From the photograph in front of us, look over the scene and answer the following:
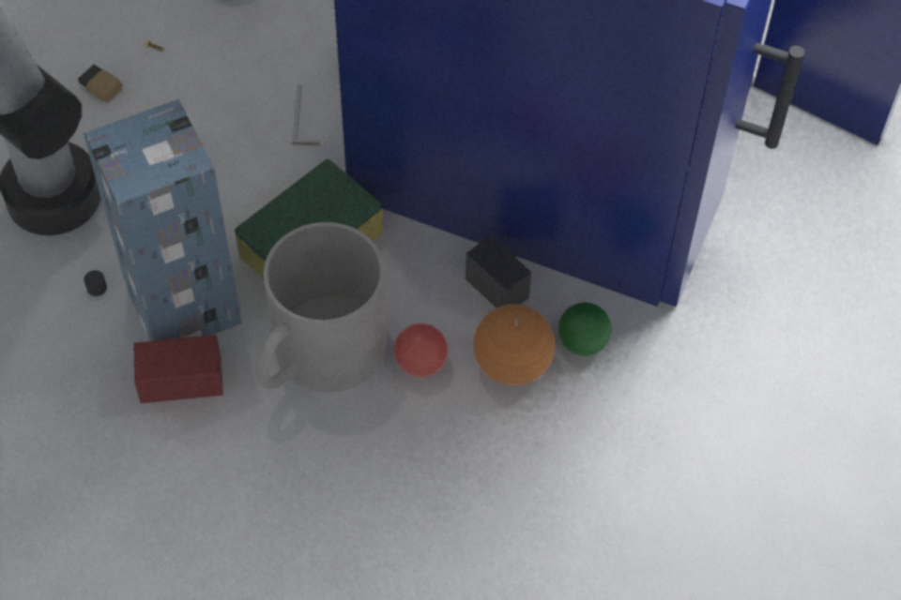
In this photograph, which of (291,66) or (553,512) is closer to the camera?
(553,512)

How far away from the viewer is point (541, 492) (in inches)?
51.51

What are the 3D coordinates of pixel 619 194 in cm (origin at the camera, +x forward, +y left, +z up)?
(129.6, -12.8, 8.0)

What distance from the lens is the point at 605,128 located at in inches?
48.77

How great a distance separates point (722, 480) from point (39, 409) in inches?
20.95

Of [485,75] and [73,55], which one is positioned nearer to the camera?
[485,75]

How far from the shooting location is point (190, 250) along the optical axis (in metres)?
1.273

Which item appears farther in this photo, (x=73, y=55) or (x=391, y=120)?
(x=73, y=55)

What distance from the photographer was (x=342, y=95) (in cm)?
134.2

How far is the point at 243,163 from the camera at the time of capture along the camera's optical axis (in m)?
1.471

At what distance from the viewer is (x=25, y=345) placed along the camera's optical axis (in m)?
1.373

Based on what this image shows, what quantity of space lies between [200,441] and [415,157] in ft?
0.919

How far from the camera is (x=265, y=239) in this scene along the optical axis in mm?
1380

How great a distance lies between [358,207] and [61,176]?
242 mm

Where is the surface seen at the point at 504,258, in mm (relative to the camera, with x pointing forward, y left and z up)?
(1375, -43, 33)

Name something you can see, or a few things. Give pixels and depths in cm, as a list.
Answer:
- block [497, 274]: 136.7 cm
- plug [100, 83]: 149.8 cm

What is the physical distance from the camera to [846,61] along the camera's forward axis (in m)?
1.429

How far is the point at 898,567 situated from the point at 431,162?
473 millimetres
